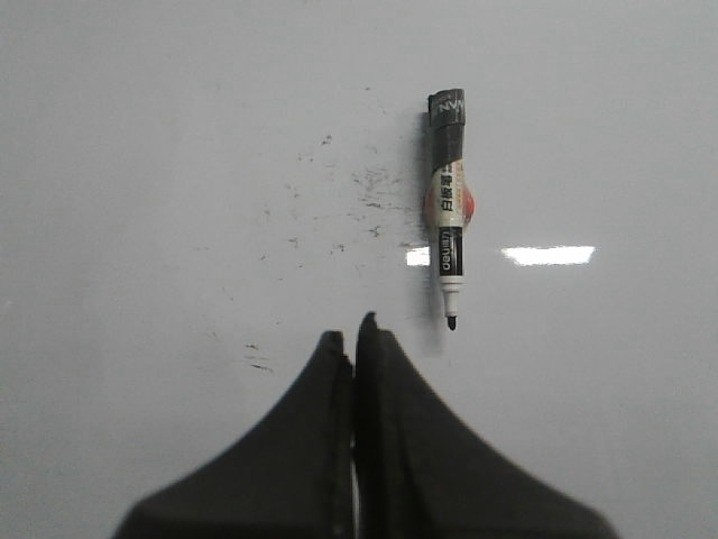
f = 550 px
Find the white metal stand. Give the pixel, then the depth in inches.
This photo doesn't show any white metal stand.
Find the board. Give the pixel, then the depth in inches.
169,135, 14 in
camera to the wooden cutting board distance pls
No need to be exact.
No wooden cutting board in view, so I can't say.
